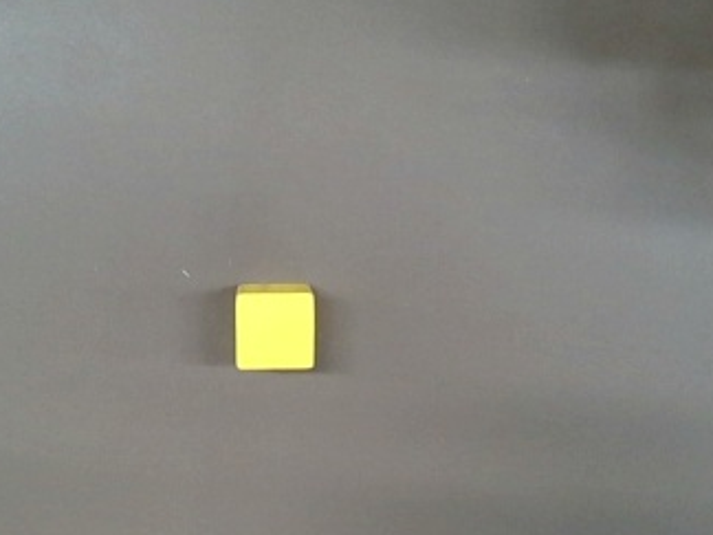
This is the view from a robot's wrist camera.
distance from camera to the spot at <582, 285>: 60cm
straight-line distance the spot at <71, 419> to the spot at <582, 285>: 37cm
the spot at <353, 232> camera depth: 58cm
